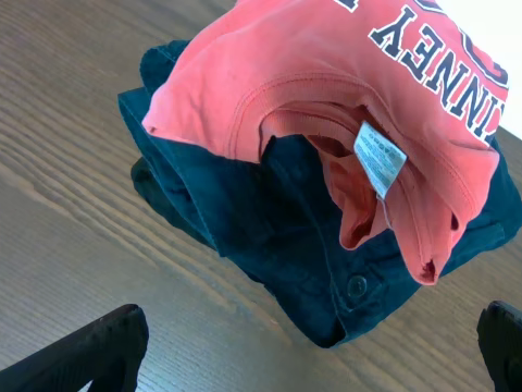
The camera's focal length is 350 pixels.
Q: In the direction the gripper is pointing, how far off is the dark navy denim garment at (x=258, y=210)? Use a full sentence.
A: The remaining forward travel before the fingers are even with the dark navy denim garment at (x=258, y=210) is 13.5cm.
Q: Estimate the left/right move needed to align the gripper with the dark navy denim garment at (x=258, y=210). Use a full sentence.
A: The left/right gap between the gripper fingers and the dark navy denim garment at (x=258, y=210) measures 3.7cm left.
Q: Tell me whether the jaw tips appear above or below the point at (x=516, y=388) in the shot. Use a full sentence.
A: The jaw tips appear above the point at (x=516, y=388) in the shot.
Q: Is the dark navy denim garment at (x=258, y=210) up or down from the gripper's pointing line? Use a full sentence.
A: In the gripper's frame, the vertical direction toward the dark navy denim garment at (x=258, y=210) is down.
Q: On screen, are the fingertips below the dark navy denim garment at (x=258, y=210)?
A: Yes.
